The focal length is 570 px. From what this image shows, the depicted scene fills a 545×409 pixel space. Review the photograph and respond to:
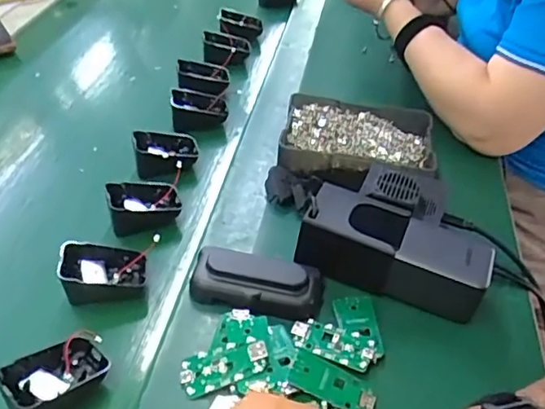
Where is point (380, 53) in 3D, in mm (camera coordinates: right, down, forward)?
(162, -227, 850)

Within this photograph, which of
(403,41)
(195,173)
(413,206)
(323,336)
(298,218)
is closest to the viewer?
(323,336)

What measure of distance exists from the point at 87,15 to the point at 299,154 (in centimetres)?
65.3

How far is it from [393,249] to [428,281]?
0.126 feet

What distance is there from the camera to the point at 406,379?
428 millimetres

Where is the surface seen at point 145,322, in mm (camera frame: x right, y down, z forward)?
(-106, 99, 474)

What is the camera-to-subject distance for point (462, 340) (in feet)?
1.53

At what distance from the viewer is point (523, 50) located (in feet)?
2.01

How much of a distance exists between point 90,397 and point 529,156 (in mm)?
599

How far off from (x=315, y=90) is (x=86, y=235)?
1.615ft

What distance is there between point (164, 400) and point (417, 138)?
15.47 inches

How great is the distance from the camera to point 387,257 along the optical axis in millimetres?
460

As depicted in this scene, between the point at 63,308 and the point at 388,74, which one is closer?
the point at 63,308

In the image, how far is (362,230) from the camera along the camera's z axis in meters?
0.46

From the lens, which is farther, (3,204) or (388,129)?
(388,129)

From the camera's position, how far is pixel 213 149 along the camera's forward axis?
2.163ft

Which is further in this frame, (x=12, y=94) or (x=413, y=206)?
(x=12, y=94)

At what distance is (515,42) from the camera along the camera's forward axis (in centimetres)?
61.8

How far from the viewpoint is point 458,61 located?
66.0 cm

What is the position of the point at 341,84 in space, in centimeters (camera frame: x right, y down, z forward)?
(10.9, -18.8, 88.7)

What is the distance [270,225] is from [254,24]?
1.436 ft

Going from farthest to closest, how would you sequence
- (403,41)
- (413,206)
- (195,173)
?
(403,41) → (195,173) → (413,206)

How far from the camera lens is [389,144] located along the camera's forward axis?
610mm
